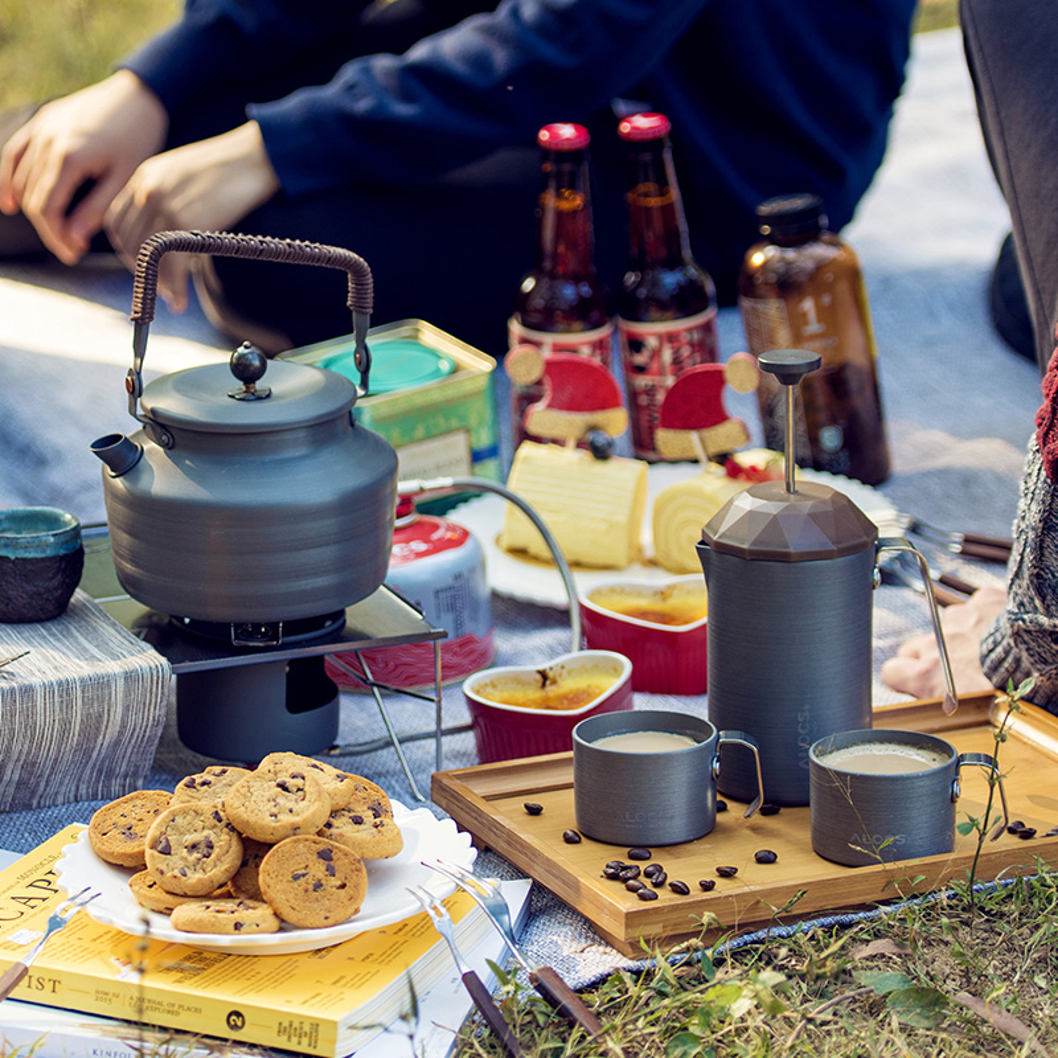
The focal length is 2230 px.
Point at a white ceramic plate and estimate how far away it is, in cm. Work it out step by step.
Location: (660, 475)
Edge pixels: (486, 562), (886, 499)
Apparent size = sqrt((886 - 486)^2 + (562 - 499)^2) = 405 px
Real size ≈ 26.8 cm
Depth = focal length * real size / apparent size = 2230 * 26.8 / 405 = 147.6 cm
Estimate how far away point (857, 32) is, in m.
1.865
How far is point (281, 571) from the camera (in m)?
1.134
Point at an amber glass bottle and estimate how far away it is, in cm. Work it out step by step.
Location: (657, 281)
Edge pixels: (652, 114), (660, 458)
Apparent size = sqrt((660 - 652)^2 + (458 - 114)^2) = 344 px
Real size ≈ 24.6 cm
Depth = focal length * real size / apparent size = 2230 * 24.6 / 344 = 159.5 cm
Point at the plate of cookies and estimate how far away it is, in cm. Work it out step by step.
Location: (262, 857)
Edge pixels: (56, 869), (472, 849)
Apparent size = sqrt((472 - 56)^2 + (869 - 849)^2) = 416 px
Real size ≈ 18.8 cm
Depth = focal length * real size / apparent size = 2230 * 18.8 / 416 = 100.8 cm
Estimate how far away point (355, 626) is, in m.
1.205
